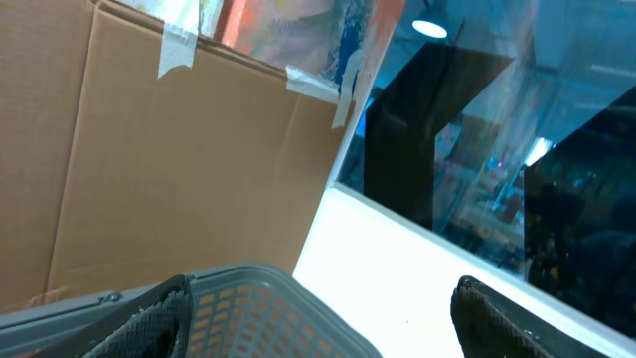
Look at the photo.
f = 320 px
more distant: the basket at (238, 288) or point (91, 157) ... the basket at (238, 288)
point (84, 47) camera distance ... 365 millimetres
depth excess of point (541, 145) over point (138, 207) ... 149 millimetres
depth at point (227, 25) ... 490 millimetres
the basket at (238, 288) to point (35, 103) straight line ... 366 millimetres
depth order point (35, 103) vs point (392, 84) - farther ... point (392, 84)
